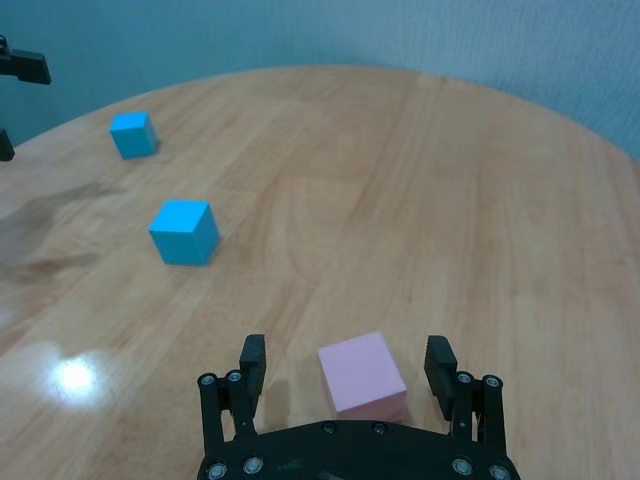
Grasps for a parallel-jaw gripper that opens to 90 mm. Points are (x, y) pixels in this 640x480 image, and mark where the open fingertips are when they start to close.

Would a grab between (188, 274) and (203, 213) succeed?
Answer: Yes

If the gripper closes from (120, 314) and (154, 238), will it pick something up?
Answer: No

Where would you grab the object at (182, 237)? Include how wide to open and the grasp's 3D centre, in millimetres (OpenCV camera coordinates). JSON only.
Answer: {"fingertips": [[191, 285], [225, 207]], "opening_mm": 75, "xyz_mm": [-74, 0, 265]}

